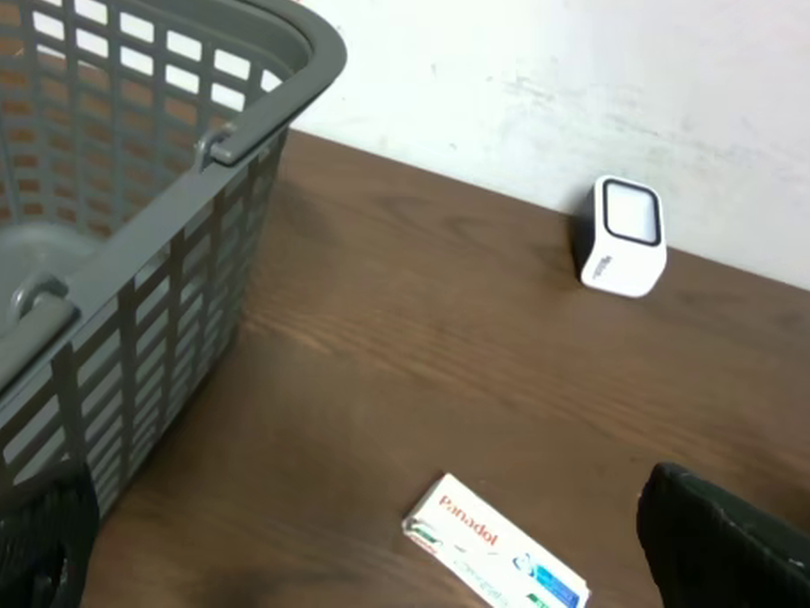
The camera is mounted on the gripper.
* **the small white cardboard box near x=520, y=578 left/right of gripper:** Right
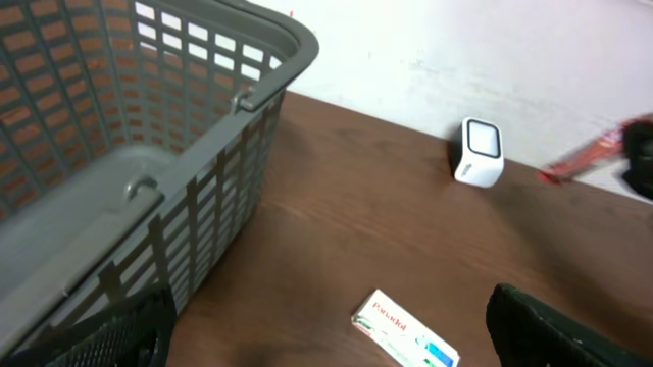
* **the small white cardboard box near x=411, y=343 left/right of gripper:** Right
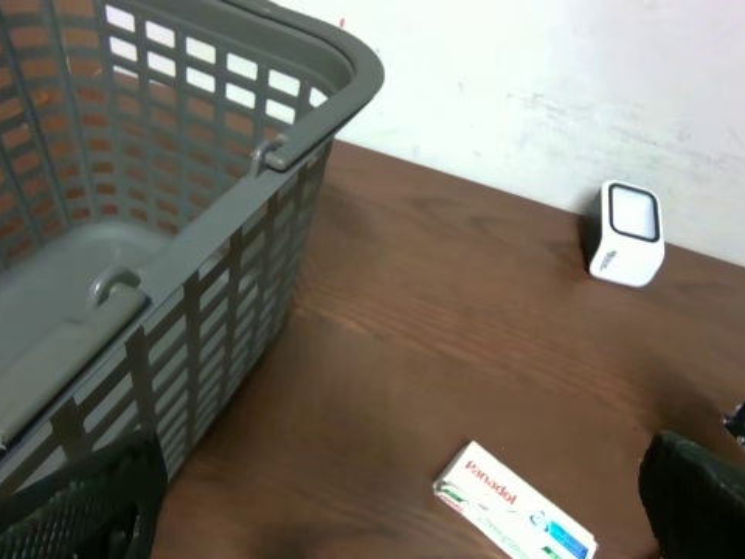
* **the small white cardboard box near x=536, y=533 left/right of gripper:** Right
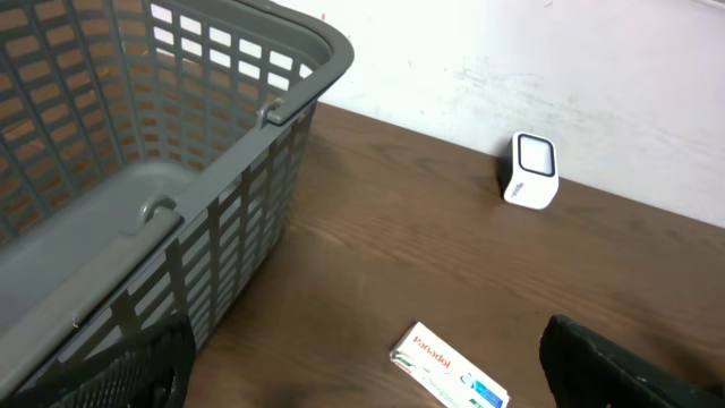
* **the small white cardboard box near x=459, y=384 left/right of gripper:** Right
